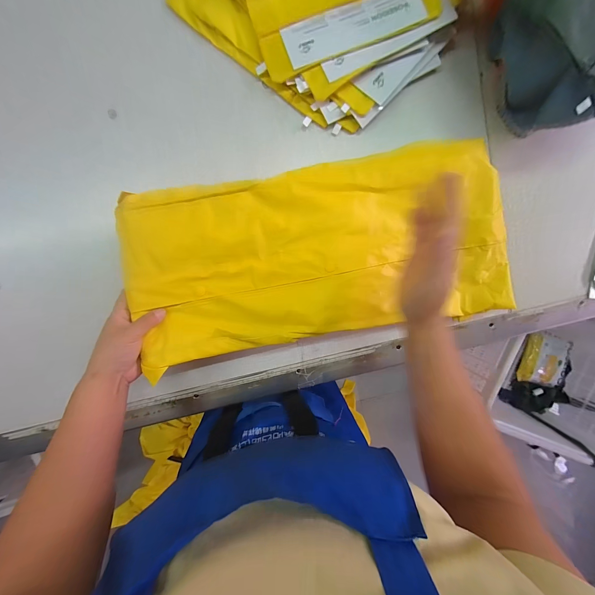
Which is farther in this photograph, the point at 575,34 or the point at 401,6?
the point at 401,6

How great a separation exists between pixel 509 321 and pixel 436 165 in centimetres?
33.1

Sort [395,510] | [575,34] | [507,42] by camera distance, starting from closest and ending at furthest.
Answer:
[395,510]
[575,34]
[507,42]

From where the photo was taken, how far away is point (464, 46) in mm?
425

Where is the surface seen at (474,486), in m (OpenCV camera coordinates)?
(0.185, 0.198, 0.267)

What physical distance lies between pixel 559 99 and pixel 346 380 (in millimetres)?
1225

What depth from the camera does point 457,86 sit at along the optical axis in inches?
17.07

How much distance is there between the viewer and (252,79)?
0.405m

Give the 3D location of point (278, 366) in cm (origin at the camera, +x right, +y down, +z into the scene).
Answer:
(-3.3, 12.4, 45.6)

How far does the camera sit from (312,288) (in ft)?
1.152

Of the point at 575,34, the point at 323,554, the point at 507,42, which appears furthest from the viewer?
the point at 507,42

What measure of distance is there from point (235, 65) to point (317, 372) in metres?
0.522

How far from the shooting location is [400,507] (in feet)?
0.584

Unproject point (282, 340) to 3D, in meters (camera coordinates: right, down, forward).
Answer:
(-0.021, 0.061, 0.359)

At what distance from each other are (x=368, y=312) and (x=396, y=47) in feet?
1.329

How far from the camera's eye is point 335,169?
1.160ft

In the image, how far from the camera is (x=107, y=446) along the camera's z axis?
0.291 meters

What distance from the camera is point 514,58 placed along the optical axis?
37.7cm

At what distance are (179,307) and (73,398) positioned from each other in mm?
154

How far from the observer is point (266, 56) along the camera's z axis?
39.1cm

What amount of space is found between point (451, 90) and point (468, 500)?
0.597m

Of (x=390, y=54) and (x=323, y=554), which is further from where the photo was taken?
(x=390, y=54)

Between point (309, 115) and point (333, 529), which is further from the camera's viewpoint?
point (309, 115)
